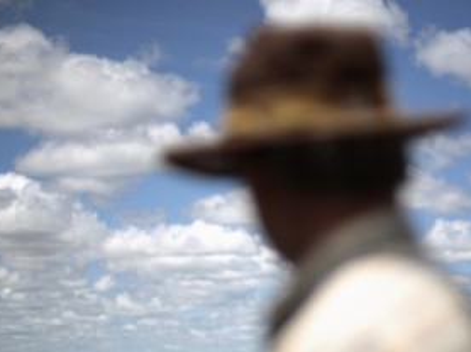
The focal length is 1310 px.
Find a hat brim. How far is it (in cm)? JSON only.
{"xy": [236, 146], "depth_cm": 148.4}
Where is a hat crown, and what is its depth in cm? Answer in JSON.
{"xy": [312, 68], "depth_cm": 146.9}
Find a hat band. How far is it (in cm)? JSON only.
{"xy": [299, 115], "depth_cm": 145.0}
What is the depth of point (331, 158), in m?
1.45
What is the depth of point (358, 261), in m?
1.43
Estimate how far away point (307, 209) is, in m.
1.48
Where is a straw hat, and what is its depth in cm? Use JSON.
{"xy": [305, 97], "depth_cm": 146.0}
